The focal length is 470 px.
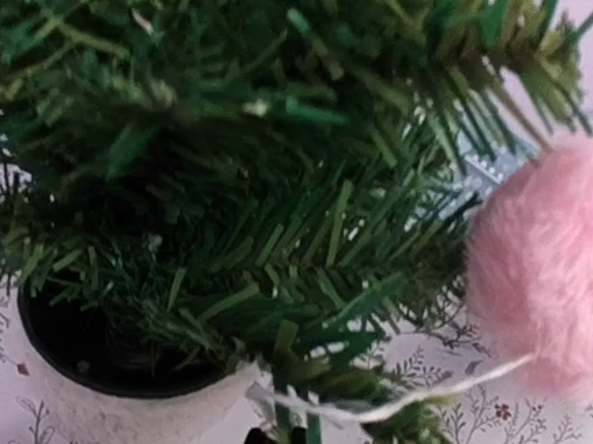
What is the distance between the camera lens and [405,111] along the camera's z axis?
0.223 ft

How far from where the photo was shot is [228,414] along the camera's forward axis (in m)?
0.22

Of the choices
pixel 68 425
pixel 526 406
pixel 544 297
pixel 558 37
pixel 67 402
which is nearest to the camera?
pixel 558 37

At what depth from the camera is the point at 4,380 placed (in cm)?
18.7

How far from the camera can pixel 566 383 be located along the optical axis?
0.08 metres

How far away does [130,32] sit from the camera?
0.216ft

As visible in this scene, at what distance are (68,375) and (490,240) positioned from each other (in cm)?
13.5

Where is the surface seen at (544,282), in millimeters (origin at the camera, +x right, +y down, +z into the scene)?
(45, 11, 77)

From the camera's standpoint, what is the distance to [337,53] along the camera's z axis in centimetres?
6.4

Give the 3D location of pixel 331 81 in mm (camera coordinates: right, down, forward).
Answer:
(5, -21, 68)

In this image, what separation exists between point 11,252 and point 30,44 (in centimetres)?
6.0

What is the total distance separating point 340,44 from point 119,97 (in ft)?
0.12

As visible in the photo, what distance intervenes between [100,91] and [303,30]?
33mm

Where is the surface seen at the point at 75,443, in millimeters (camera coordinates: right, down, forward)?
(-98, 101, 177)

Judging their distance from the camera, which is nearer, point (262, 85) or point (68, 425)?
point (262, 85)

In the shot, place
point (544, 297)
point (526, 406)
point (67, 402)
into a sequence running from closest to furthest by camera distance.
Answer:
point (544, 297) → point (67, 402) → point (526, 406)

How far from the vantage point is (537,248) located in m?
0.08

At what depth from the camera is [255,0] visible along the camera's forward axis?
0.07 metres

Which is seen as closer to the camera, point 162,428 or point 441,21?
point 441,21

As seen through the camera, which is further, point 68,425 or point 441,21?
point 68,425

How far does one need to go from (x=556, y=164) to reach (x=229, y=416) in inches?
7.61

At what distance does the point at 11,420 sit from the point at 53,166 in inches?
5.95

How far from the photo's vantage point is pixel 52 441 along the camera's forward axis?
0.568 feet
